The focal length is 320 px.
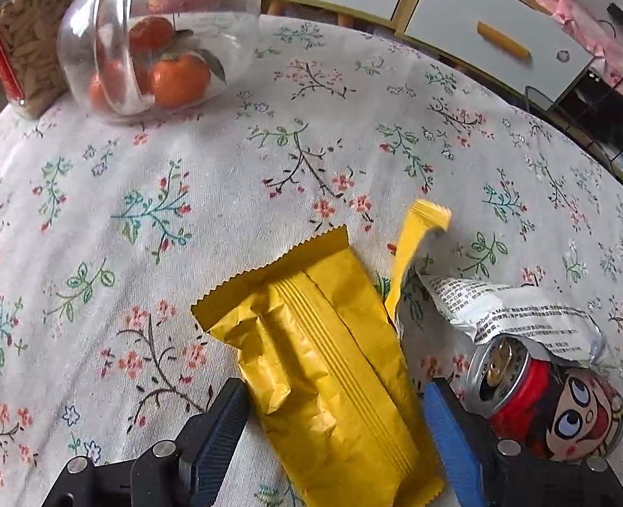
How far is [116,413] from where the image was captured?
0.094 m

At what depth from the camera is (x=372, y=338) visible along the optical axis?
0.362 feet

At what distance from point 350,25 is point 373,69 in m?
0.512

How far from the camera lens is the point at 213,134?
0.157 m

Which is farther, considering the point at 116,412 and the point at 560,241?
the point at 560,241

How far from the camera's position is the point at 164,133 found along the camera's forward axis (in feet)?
0.507

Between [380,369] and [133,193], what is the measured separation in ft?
0.439

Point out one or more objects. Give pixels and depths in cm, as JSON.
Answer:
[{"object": "floral tablecloth", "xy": [86, 209], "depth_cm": 12.9}]

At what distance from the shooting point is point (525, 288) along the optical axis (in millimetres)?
109

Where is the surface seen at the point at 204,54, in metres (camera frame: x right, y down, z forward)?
(-0.062, -0.114, 0.151)

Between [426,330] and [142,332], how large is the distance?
0.117 m

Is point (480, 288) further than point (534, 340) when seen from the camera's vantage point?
Yes

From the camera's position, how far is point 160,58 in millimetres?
138

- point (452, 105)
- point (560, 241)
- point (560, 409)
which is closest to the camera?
point (560, 409)

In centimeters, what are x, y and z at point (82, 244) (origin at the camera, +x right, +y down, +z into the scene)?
(-10.6, -0.8, 12.1)

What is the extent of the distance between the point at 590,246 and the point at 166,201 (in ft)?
0.923

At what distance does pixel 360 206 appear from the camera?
150mm

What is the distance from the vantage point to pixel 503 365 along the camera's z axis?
3.84 inches
